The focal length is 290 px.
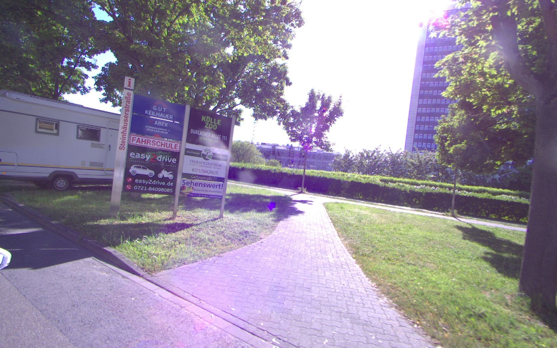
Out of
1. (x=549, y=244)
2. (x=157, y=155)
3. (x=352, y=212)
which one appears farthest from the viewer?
(x=352, y=212)

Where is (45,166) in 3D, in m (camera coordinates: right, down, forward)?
(-7.57, -0.48, 9.27)

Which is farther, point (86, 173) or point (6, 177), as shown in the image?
point (86, 173)

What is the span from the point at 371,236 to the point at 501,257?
3249mm

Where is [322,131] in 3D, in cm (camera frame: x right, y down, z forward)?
(311, -352, 2085)

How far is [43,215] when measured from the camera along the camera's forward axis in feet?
21.2

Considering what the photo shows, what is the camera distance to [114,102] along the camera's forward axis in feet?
61.1

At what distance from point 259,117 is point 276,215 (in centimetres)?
1194

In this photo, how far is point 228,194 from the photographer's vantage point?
14061 millimetres

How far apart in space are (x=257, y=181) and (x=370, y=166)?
20365mm

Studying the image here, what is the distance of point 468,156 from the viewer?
33.1ft

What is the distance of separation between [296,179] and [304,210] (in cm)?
1353

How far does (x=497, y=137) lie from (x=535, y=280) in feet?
24.7

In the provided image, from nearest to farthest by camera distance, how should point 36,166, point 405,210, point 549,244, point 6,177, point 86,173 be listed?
point 549,244
point 6,177
point 36,166
point 86,173
point 405,210

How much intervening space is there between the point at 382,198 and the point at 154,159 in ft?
64.1

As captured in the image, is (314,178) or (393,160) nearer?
(314,178)

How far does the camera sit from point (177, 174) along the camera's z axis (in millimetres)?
7264

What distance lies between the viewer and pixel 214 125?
7.79 m

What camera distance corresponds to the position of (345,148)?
41110 millimetres

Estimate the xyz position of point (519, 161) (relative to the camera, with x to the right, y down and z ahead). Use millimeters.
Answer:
(7087, -578, 8463)

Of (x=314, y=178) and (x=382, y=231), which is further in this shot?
(x=314, y=178)

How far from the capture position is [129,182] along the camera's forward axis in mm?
6814

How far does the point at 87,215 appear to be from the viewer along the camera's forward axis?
6.85 metres
